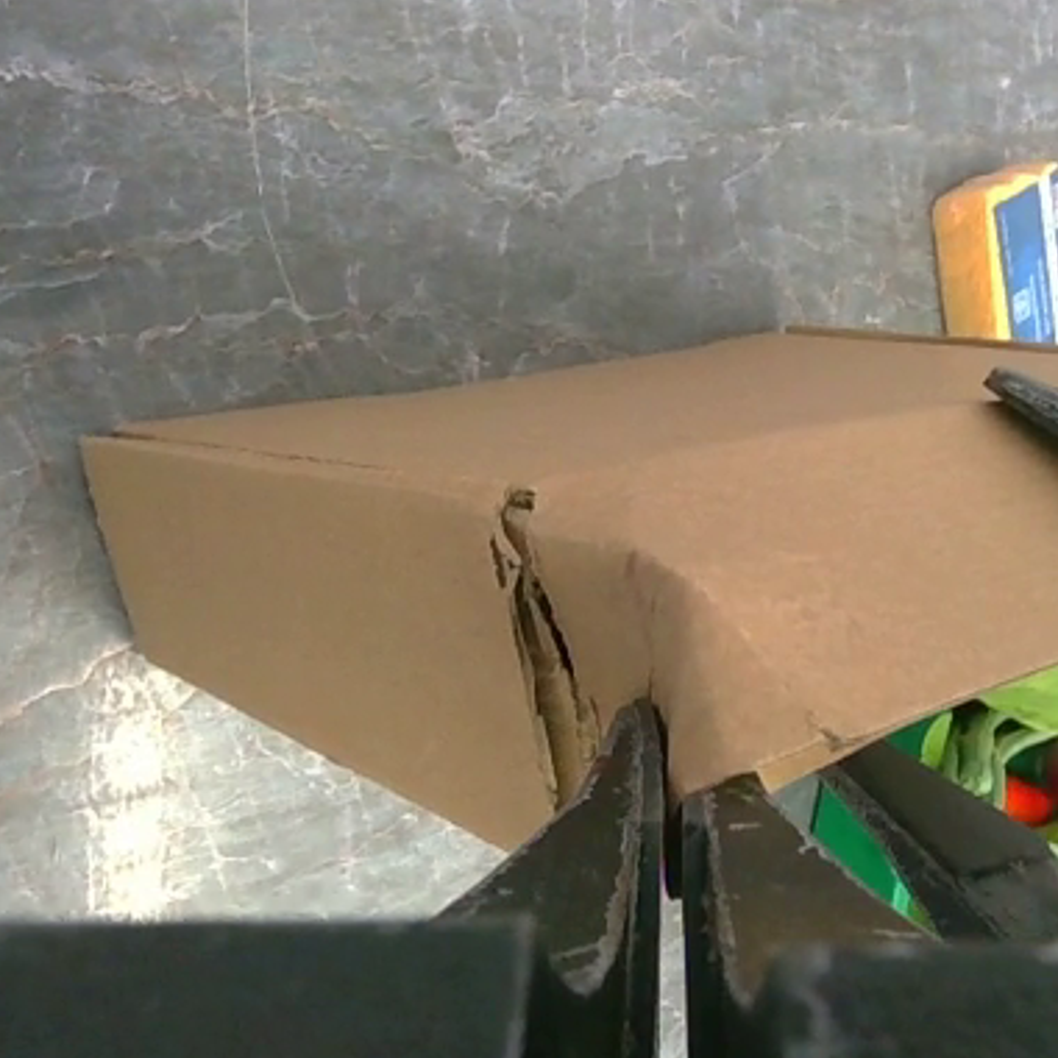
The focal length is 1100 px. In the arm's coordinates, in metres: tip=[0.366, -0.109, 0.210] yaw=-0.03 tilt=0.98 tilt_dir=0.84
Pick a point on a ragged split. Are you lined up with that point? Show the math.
Ragged split: at (533, 638)
Where the gripper would land, going straight down: (162, 560)
Offset right in the image ≈ -0.010 m, ignoring height (the point only appears right of the landing spot because of the viewpoint)
Offset up in the image ≈ 0.011 m, ignoring height (the point only appears below the landing spot because of the viewpoint)
Image right, in the arm's axes = (cos(yaw), sin(yaw)) = (cos(-0.03), sin(-0.03)) = (1.000, -0.030)
Image up, in the arm's axes = (-sin(yaw), cos(yaw)) = (0.030, 1.000)
Move = offset right * image right + offset up * image up = -0.010 * (1.000, -0.030) + 0.011 * (0.030, 1.000) = (-0.010, 0.011) m
Goal = tip + move = (0.366, -0.109) + (-0.010, 0.011) = (0.356, -0.098) m
Length of the move = sqrt((-0.010)^2 + 0.011^2) = 0.015 m
Lined up (within 0.02 m)? 0.015 < 0.02, so yes
